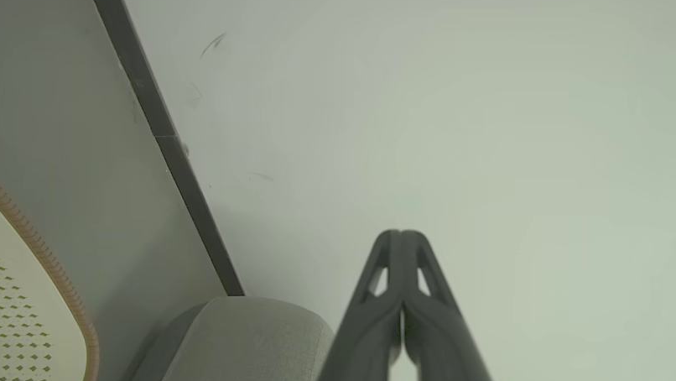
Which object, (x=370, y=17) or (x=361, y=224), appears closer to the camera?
(x=370, y=17)

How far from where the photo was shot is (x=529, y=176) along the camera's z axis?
80.3 centimetres

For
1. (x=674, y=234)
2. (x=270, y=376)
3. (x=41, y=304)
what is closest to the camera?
(x=41, y=304)

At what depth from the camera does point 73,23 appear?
0.735 m

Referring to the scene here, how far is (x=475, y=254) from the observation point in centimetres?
92.6

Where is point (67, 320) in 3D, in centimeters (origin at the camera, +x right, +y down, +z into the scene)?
(-29.5, 14.4, 48.5)

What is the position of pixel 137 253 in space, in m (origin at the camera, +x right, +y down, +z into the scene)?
(-0.385, 0.123, 0.856)

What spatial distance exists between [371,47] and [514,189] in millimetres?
410

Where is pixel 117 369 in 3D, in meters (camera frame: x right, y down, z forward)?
(-0.392, 0.321, 0.772)

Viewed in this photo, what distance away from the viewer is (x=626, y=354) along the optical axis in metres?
1.007

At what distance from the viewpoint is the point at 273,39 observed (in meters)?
0.772

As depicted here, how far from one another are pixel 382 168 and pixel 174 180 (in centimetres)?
46.0

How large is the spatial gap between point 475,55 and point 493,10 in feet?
0.258

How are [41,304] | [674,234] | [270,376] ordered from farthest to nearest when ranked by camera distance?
1. [674,234]
2. [270,376]
3. [41,304]

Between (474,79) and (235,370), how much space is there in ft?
2.157

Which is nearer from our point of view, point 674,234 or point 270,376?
point 270,376

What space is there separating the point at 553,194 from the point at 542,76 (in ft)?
0.842

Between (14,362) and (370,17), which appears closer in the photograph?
(14,362)

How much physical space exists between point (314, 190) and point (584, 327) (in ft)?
2.618

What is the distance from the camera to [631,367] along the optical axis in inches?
40.41

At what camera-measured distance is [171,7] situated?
777mm

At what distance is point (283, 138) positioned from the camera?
868mm

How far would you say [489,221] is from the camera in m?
0.875
